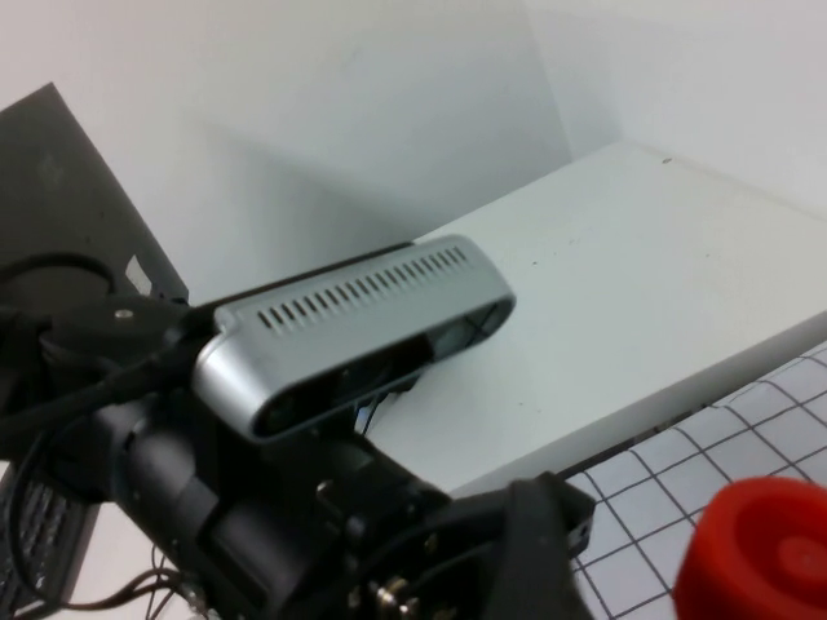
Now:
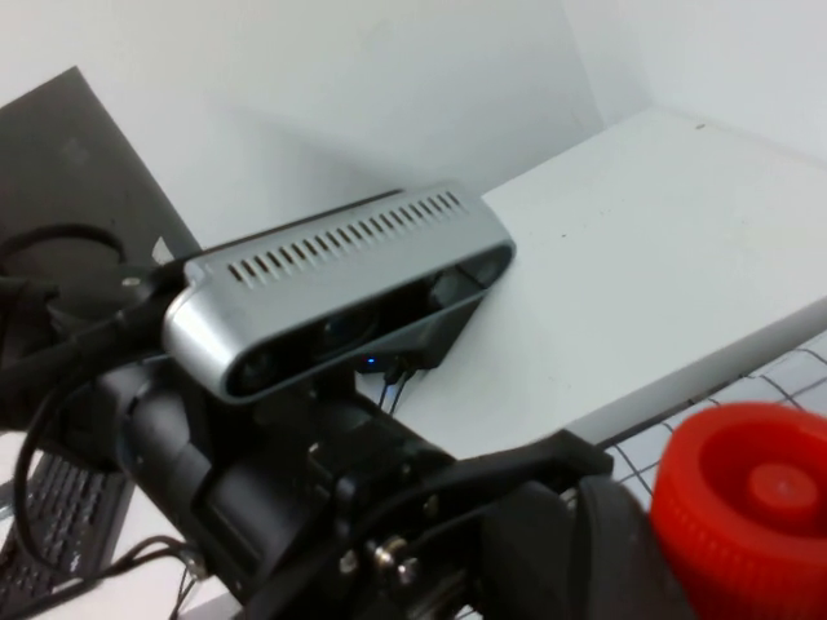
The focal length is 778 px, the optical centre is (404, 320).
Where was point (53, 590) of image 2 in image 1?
[16, 613]
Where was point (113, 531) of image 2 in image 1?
[77, 554]
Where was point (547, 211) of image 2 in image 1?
[518, 238]
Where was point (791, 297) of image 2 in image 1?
[753, 330]
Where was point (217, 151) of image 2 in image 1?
[192, 171]
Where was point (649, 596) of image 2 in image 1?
on the gripper
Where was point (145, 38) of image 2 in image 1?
[122, 57]
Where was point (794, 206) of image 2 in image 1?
[756, 240]
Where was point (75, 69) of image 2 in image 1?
[51, 85]
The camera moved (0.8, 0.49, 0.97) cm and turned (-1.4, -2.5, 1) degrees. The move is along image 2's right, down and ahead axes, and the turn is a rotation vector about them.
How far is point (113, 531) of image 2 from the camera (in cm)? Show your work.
In image 1: (77, 554)
Lens distortion: small
Corrected for the turn = (77, 554) rotated by (1.4, 2.5, -1) degrees = (122, 535)
Parallax in x = 122 - 113 = 9 px, too small to triangulate
Depth by eye ≈ 82.8 cm
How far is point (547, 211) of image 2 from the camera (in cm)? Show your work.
In image 1: (518, 238)
Lens distortion: small
Corrected for the turn = (518, 238) rotated by (1.4, 2.5, -1) degrees = (552, 216)
Parallax in x = 552 - 547 = 5 px, too small to triangulate
Depth by eye ≈ 99.9 cm
